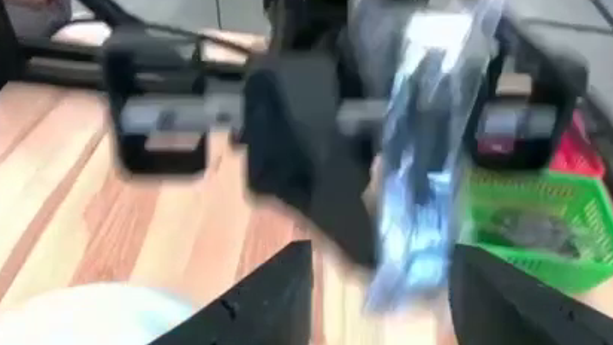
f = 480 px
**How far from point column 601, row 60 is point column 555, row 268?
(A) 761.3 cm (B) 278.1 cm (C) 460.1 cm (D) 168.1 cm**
(B) 278.1 cm

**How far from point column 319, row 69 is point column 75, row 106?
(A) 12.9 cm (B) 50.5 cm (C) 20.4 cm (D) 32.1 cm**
(B) 50.5 cm

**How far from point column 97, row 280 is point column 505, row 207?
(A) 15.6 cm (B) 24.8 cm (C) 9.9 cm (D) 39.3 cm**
(D) 39.3 cm

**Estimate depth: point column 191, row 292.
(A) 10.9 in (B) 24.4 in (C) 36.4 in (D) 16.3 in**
(D) 16.3 in

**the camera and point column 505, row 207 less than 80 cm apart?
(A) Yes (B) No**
(A) Yes

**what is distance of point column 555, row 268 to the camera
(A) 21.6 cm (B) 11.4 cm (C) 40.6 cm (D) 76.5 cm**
(C) 40.6 cm

